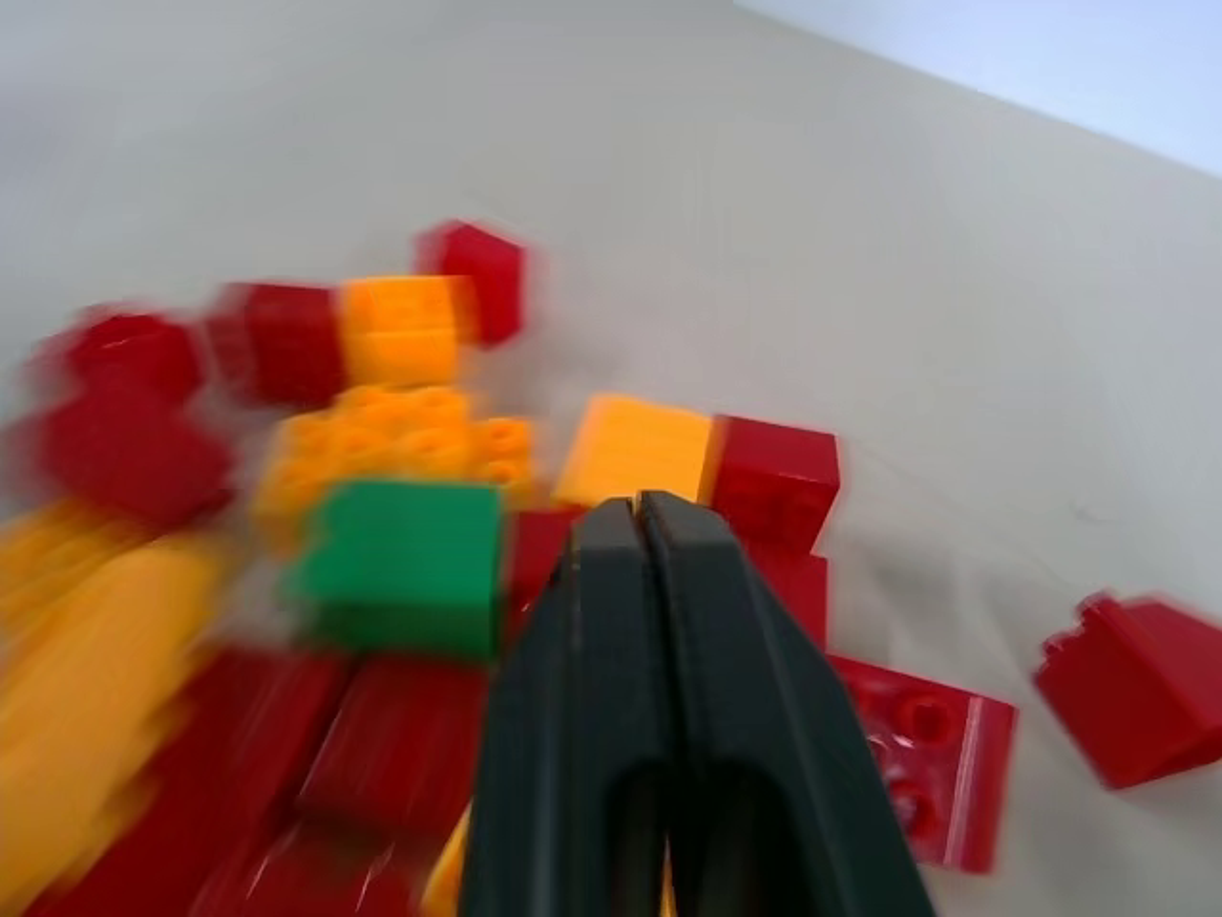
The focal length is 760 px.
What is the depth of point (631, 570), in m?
0.072
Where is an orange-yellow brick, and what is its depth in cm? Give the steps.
Location: (634, 447)
Edges: (573, 444), (700, 471)
Size in the image = sqrt((700 - 573)**2 + (471 - 444)**2) = 130 px
Physical size ~ 3.1 cm
Distance = focal length * physical size / size in the image = 760 * 3.1 / 130 = 18.1 cm
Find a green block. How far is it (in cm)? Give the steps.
Location: (401, 572)
Edges: (301, 563), (497, 572)
Size in the image = sqrt((497 - 301)**2 + (572 - 563)**2) = 196 px
Physical size ~ 3.8 cm
Distance = focal length * physical size / size in the image = 760 * 3.8 / 196 = 14.7 cm
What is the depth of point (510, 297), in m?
0.239
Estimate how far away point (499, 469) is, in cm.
18.6
